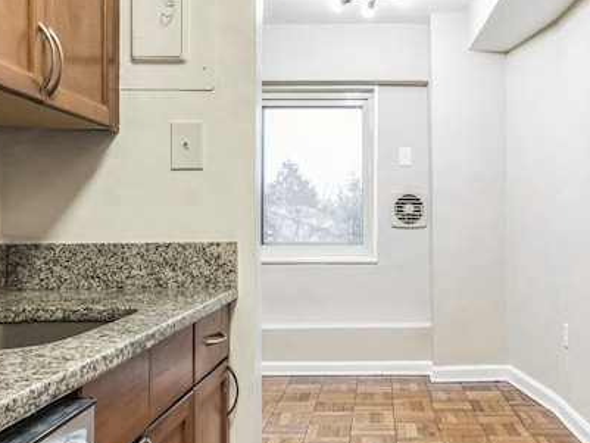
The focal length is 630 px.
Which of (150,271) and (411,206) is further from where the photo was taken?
(411,206)

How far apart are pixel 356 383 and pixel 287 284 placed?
30.7 inches

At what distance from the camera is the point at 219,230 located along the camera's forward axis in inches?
67.8

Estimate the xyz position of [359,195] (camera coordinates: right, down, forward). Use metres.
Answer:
(0.45, -0.18, 4.34)

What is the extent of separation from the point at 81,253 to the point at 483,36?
2.68 metres

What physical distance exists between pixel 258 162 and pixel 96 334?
2.77 feet

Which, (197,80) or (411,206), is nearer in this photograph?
(197,80)

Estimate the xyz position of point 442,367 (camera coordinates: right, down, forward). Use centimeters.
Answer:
(91, 90, 394)

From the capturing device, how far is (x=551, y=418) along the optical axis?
10.4ft

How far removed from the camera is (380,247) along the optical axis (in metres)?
4.23

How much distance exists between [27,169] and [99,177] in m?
0.20

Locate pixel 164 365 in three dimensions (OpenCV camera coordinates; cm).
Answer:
(-25, 27, 121)

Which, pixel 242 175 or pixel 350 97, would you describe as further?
pixel 350 97

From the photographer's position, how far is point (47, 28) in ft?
4.29

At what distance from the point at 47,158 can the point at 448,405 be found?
2577 mm

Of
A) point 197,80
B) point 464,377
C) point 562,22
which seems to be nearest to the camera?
point 197,80

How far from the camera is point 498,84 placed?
3.86 metres

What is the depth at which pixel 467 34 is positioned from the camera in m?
3.81

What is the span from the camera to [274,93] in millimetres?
4270

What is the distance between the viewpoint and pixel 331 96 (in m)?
4.29

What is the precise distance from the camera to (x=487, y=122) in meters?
3.87

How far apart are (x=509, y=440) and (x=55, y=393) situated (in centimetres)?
261

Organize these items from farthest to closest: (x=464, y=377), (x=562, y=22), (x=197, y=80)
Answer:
1. (x=464, y=377)
2. (x=562, y=22)
3. (x=197, y=80)
